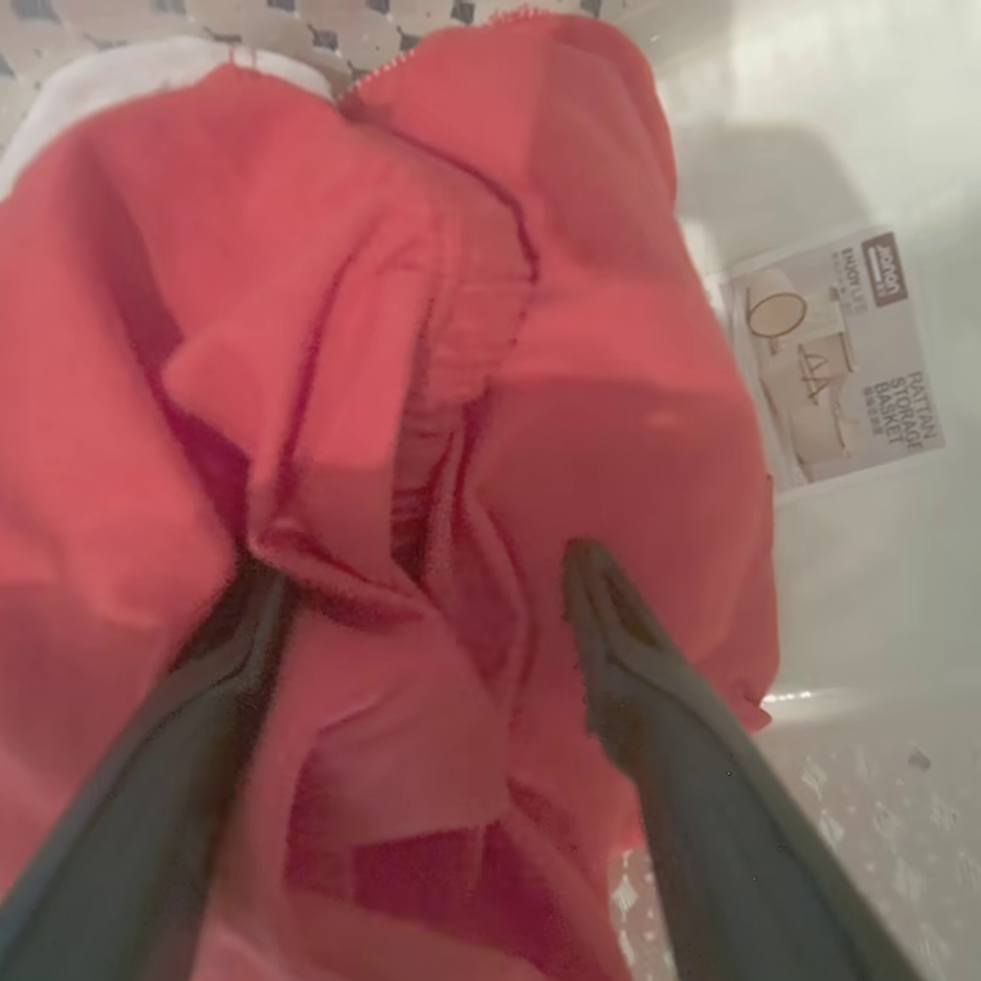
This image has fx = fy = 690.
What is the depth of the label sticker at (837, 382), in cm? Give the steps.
Actual size ~ 5.9 cm
Endpoints: (804, 251), (860, 470)
Apparent size = sqrt((860 - 804)**2 + (470 - 251)**2) = 226 px
Depth = focal length * actual size / apparent size = 690 * 5.9 / 226 = 18.0 cm
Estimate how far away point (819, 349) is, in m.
0.18
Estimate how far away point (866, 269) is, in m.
0.17
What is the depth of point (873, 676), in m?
0.19
